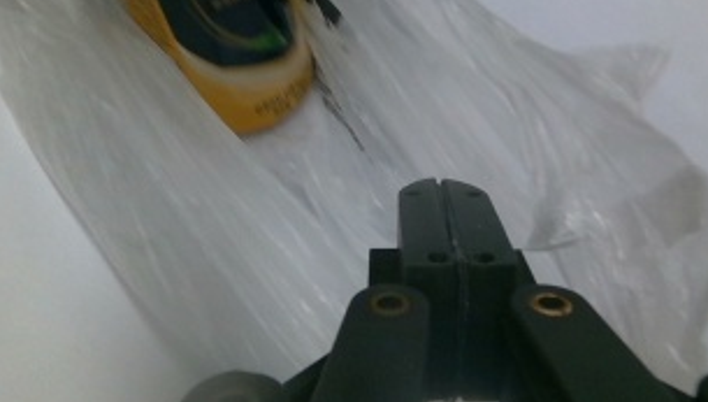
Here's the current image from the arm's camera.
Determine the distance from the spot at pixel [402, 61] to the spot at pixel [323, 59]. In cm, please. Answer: 3.3 centimetres
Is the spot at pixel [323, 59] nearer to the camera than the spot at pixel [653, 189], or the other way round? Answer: The spot at pixel [653, 189]
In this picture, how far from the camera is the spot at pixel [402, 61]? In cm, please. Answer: 21.3 centimetres
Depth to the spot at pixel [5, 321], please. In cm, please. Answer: 17.8 centimetres
